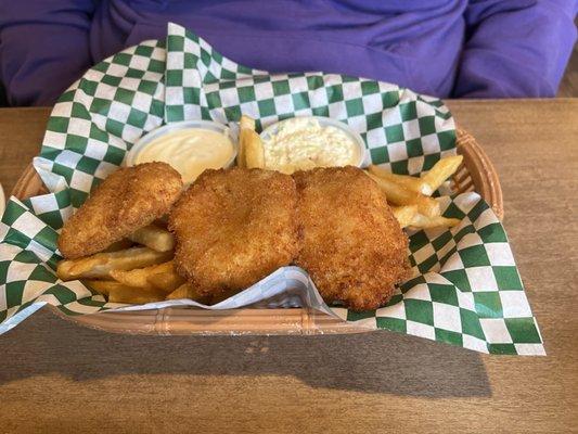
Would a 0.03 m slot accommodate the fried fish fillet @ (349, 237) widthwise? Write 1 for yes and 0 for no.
0
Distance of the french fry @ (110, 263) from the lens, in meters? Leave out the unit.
0.443
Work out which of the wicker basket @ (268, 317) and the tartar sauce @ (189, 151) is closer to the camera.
wicker basket
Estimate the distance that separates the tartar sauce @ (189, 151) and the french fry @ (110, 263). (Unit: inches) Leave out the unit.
5.3
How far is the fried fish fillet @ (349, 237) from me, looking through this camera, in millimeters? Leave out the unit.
431
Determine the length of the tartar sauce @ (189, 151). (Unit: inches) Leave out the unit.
2.6
